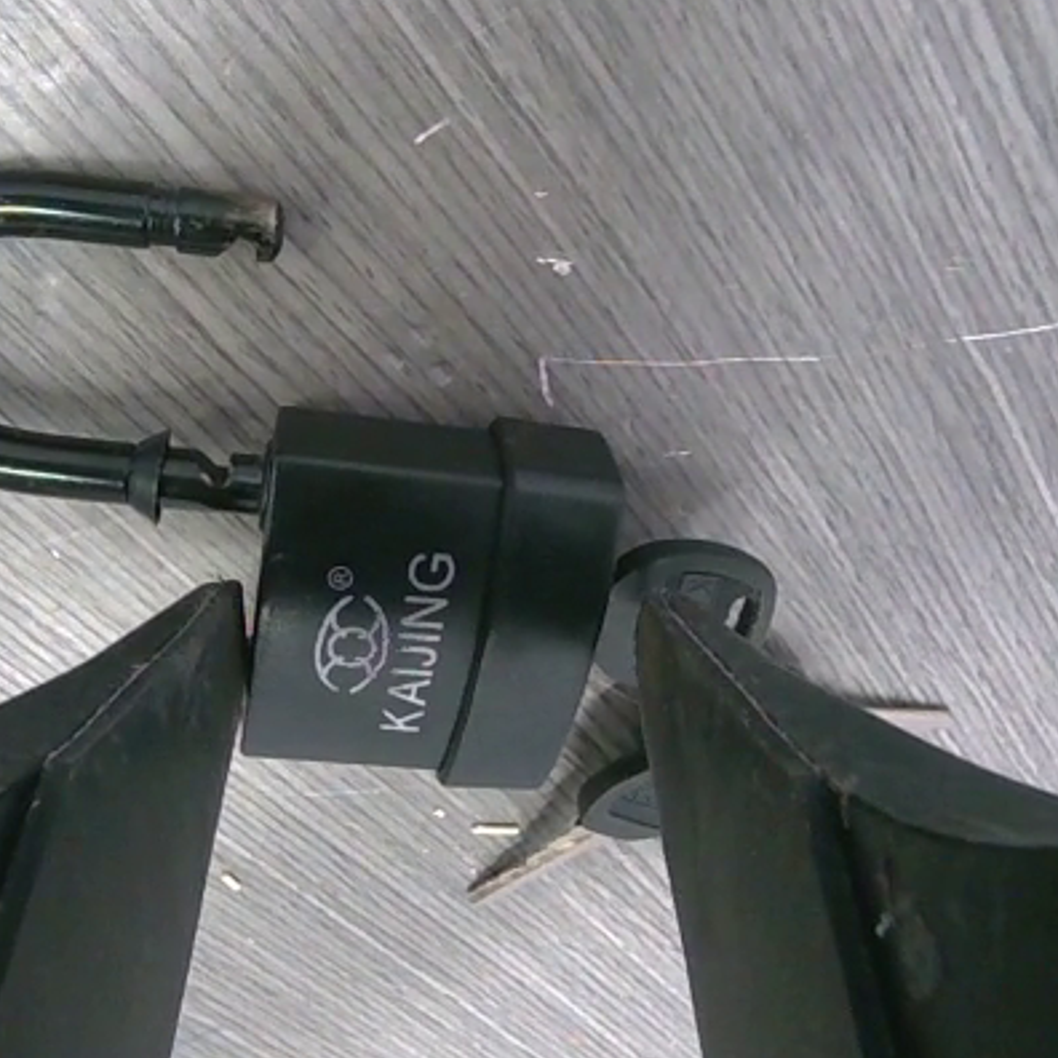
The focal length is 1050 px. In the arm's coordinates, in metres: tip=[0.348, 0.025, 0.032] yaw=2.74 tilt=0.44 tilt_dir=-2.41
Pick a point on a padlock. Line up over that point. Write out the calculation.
Padlock: at (442, 557)
Spot straight below the gripper: (437, 608)
Gap right in the picture ≈ -0.001 m
Gap up in the picture ≈ 0.012 m
Picture right, in the arm's axes = (cos(yaw), sin(yaw)) = (cos(2.74), sin(2.74)) = (-0.920, 0.391)
Picture up, in the arm's axes = (-sin(yaw), cos(yaw)) = (-0.391, -0.920)
Move = gap right * picture right + gap up * picture up = -0.001 * (-0.920, 0.391) + 0.012 * (-0.391, -0.920) = (-0.004, -0.011) m
Target = tip + move = (0.348, 0.025) + (-0.004, -0.011) = (0.344, 0.014) m
Length of the move = sqrt((-0.004)^2 + (-0.011)^2) = 0.012 m
Already lined up (within 0.02 m)? 0.012 < 0.02, so yes
